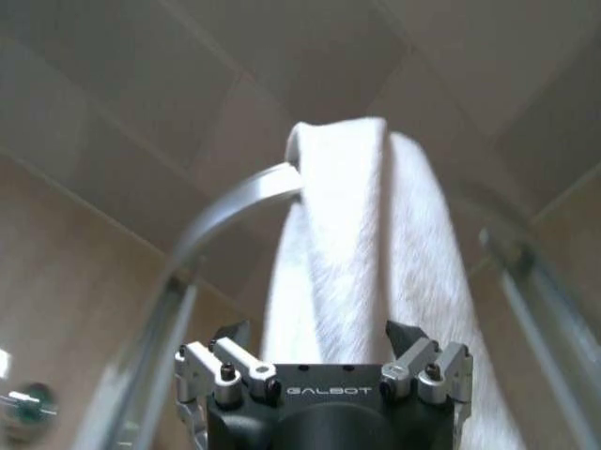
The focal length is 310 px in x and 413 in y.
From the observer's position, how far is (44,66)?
75.7 cm

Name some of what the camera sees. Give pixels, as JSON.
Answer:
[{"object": "hanging towel", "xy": [348, 244]}]

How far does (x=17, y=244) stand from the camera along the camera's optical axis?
802mm

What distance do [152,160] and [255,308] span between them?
0.523 metres

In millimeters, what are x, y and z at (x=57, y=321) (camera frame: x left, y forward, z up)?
(633, 779, -179)

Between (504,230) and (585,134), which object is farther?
(585,134)

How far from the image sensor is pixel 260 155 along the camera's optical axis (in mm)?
860

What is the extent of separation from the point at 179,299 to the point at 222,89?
0.423m

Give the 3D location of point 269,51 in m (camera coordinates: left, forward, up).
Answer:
(0.088, 0.735, 0.317)

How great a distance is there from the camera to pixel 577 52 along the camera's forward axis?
729mm

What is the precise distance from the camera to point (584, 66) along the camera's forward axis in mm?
743

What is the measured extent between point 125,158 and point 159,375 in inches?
23.73

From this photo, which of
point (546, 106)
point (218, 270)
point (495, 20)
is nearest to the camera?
point (495, 20)

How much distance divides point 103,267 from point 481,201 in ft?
3.223

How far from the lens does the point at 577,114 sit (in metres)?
0.799

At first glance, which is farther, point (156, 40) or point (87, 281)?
point (87, 281)

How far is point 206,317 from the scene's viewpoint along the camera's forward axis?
3.433 ft

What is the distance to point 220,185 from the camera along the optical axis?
0.903 meters
